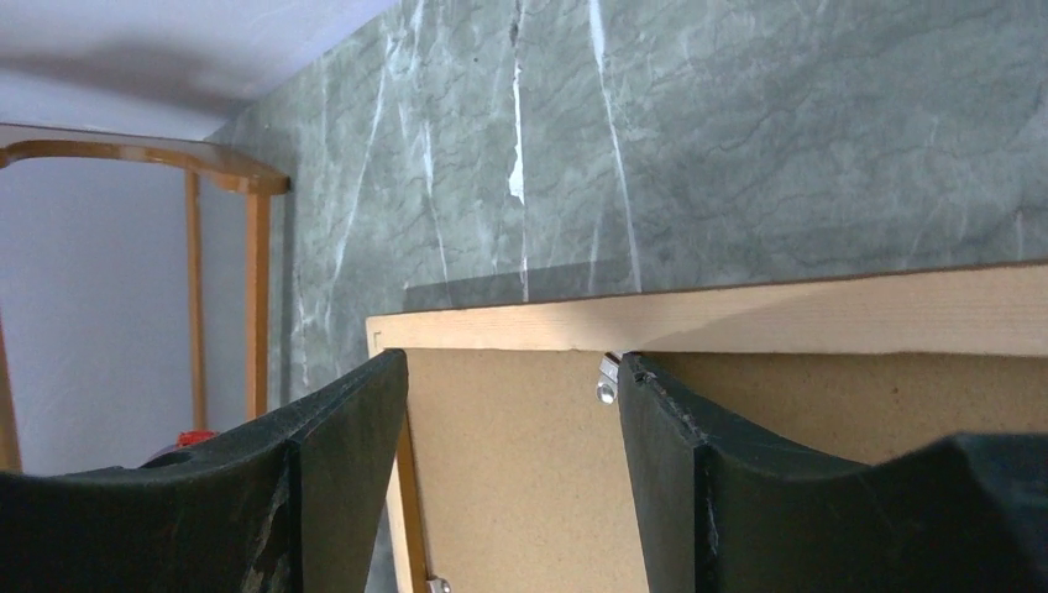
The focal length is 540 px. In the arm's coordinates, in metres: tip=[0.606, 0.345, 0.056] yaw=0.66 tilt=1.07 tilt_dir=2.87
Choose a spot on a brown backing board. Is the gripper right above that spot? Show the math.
Brown backing board: pixel (529, 524)
Going straight down, the gripper lands at: (561, 352)
Gap right in the picture ≈ -0.028 m
Gap up in the picture ≈ -0.070 m
Picture right, in the arm's axes = (cos(yaw), sin(yaw)) = (cos(0.66), sin(0.66)) = (0.790, 0.613)
Picture up, in the arm's axes = (-sin(yaw), cos(yaw)) = (-0.613, 0.790)
Move = gap right · picture right + gap up · picture up = -0.028 · (0.790, 0.613) + (-0.070) · (-0.613, 0.790) = (0.021, -0.072) m
Target = tip + move = (0.606, 0.345) + (0.021, -0.072) = (0.627, 0.273) m
Distance to move = √(0.021² + (-0.072)²) = 0.075 m
Lined up (within 0.02 m)? 0.075 ≥ 0.02, so no
